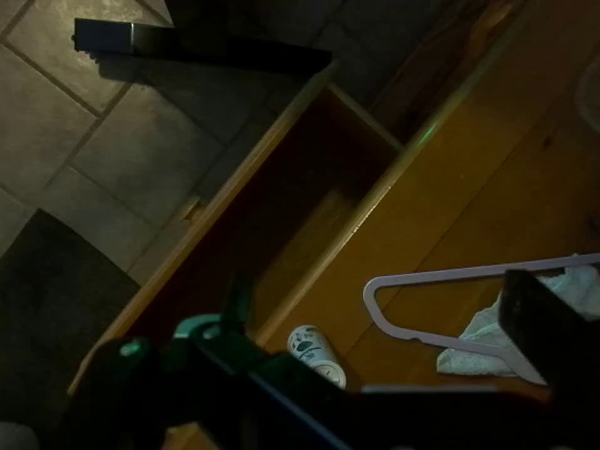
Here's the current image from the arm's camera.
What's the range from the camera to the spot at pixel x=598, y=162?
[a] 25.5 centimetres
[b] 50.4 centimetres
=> [b] 50.4 centimetres
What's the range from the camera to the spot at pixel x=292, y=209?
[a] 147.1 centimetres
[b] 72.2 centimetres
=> [b] 72.2 centimetres
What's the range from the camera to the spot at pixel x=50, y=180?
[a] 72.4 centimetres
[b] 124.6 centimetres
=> [b] 124.6 centimetres
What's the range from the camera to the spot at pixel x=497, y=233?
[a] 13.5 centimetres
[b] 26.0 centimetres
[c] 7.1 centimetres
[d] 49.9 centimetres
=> [d] 49.9 centimetres
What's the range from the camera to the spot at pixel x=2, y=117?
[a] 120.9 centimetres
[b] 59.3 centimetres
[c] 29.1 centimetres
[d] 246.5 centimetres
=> [a] 120.9 centimetres
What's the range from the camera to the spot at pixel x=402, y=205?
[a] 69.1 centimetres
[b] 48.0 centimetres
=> [b] 48.0 centimetres
